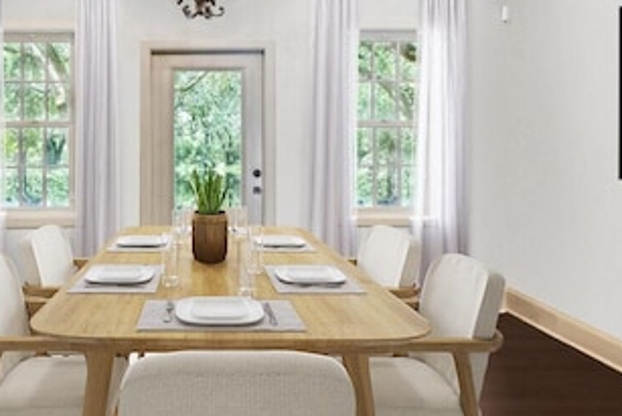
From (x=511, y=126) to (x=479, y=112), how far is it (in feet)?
0.92

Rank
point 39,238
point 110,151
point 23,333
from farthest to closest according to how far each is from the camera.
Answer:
point 110,151, point 39,238, point 23,333

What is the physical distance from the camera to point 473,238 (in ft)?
19.2

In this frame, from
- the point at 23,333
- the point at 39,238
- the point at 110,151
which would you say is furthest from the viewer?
the point at 110,151

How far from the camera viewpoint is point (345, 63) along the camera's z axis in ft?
17.9

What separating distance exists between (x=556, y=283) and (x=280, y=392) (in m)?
4.05

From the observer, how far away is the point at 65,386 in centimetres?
217

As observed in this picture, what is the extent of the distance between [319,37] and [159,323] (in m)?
3.80

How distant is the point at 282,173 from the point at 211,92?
2.69 feet

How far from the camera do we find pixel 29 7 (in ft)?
17.1

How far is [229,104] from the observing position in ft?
18.3

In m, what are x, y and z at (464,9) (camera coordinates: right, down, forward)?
(1.12, -1.48, 5.58)

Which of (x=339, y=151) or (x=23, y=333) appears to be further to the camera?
(x=339, y=151)

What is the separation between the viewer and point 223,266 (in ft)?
9.07

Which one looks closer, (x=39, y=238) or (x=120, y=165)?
(x=39, y=238)

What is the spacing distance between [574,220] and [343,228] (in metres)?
1.52

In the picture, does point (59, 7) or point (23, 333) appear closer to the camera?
point (23, 333)

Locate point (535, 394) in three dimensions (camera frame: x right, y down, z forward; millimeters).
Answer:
(1087, 908, 3962)

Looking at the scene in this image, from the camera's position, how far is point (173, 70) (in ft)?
17.9

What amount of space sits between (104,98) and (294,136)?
145 centimetres

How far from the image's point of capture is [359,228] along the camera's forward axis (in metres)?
5.70

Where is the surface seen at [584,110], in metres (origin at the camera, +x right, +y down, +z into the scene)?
(1.62, -0.60, 4.71)

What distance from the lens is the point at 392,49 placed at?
572cm
